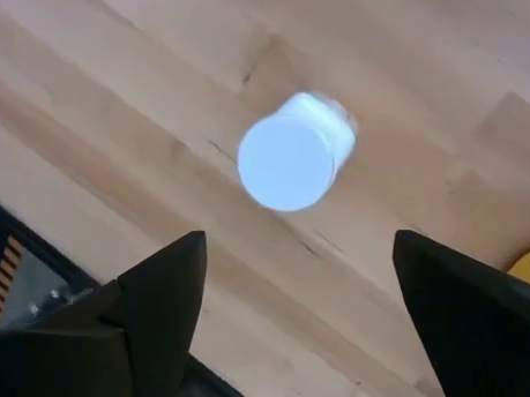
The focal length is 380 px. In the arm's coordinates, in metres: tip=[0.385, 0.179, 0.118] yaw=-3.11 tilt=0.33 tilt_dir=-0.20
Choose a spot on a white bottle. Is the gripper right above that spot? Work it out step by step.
White bottle: at (297, 143)
Spot straight below the gripper: (358, 163)
Gap right in the picture ≈ -0.016 m
Gap up in the picture ≈ 0.024 m
Picture right, in the arm's axes = (cos(yaw), sin(yaw)) = (cos(-3.11), sin(-3.11)) = (-1.000, -0.032)
Picture up, in the arm's axes = (-sin(yaw), cos(yaw)) = (0.032, -1.000)
Move = gap right × picture right + gap up × picture up = -0.016 × (-1.000, -0.032) + 0.024 × (0.032, -1.000) = (0.017, -0.023) m
Target = tip + move = (0.385, 0.179) + (0.017, -0.023) = (0.402, 0.156) m
Distance to move = √(0.017² + (-0.023)²) = 0.029 m
Lined up (within 0.02 m)? 0.029 ≥ 0.02, so no
